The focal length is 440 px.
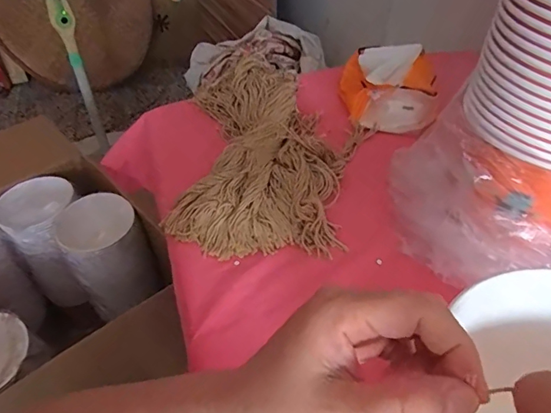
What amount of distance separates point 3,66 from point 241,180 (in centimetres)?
224.5

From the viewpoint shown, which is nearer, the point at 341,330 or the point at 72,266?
the point at 341,330

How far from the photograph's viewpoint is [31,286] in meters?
0.97

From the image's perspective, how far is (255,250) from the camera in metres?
0.45

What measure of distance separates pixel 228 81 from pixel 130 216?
1.365 ft

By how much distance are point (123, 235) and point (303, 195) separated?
559 millimetres

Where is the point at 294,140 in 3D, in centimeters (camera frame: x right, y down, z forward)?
(2.3, -8.2, 53.9)

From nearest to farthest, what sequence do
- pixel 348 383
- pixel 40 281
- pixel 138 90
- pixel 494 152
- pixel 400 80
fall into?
1. pixel 348 383
2. pixel 494 152
3. pixel 400 80
4. pixel 40 281
5. pixel 138 90

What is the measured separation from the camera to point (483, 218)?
1.292ft

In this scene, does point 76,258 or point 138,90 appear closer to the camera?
point 76,258

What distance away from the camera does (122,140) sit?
65.1cm

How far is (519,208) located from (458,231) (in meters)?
0.05

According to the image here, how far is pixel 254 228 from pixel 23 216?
71.1cm

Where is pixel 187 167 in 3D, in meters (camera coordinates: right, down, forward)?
(-0.140, -0.061, 0.688)

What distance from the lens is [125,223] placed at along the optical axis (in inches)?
35.46

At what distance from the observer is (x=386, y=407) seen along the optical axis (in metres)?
0.17

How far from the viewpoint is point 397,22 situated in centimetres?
107.5

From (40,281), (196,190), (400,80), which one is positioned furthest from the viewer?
(40,281)

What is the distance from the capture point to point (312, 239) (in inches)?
17.90

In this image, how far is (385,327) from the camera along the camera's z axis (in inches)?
7.21

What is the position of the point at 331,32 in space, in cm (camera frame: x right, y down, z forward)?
(17.4, -54.2, 136.2)

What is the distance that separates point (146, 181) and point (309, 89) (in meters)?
0.29

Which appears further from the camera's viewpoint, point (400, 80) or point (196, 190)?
point (400, 80)
